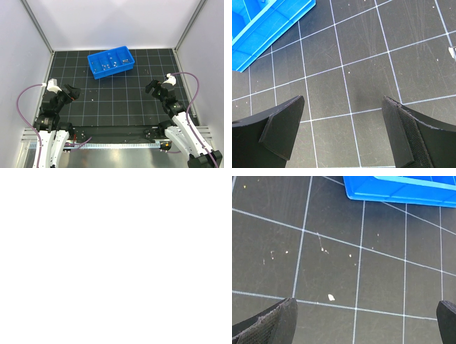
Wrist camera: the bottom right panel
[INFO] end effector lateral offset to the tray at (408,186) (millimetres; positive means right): +71
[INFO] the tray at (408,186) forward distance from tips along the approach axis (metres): 0.308
